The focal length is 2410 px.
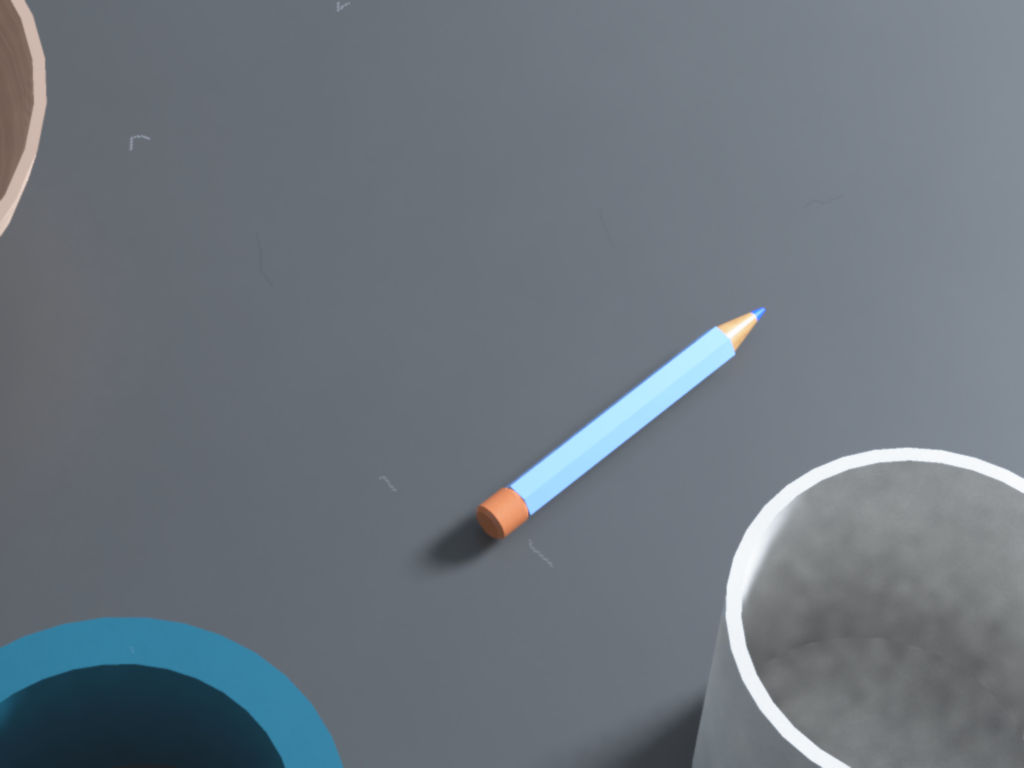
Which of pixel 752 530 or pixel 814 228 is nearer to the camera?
pixel 752 530

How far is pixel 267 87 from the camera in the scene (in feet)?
2.173

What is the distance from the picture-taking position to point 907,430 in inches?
23.75

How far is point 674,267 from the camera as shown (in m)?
0.630

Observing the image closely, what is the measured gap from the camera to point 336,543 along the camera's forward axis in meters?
0.580

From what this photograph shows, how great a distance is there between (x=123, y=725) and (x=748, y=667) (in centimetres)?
14.5

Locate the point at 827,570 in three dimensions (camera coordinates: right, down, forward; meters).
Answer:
(0.070, 0.041, 0.536)

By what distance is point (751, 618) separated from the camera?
0.528m

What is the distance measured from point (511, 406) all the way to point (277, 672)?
0.122m

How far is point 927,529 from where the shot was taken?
20.61 inches

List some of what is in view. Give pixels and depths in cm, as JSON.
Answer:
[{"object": "pencil", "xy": [612, 427], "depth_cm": 59.0}]

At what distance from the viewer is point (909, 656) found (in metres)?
0.562

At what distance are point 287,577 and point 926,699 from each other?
153mm

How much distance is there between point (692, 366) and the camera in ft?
1.973

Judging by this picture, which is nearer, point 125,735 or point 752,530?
point 752,530

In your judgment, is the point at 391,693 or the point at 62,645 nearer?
the point at 62,645

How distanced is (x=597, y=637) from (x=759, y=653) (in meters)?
0.040

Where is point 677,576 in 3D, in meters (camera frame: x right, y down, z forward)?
(0.040, 0.046, 0.578)
